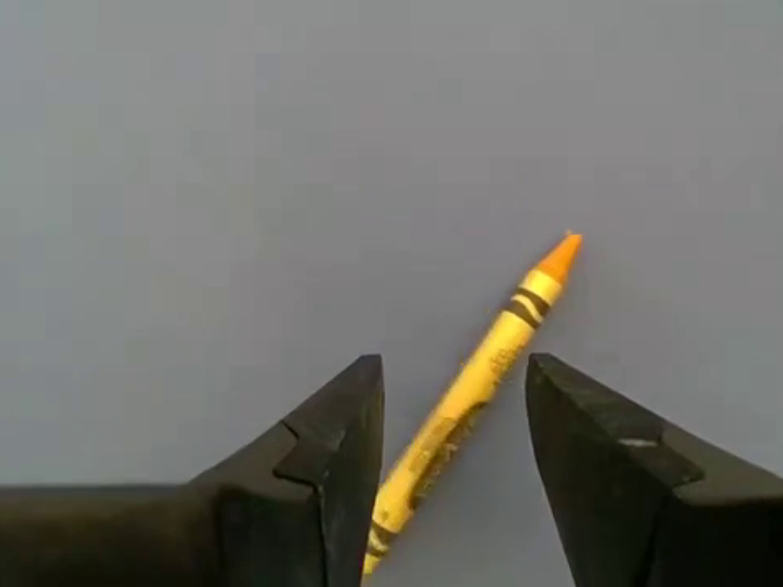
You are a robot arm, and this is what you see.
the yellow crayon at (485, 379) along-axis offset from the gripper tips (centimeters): 0.8
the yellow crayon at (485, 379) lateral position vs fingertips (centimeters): 0.7 to the right
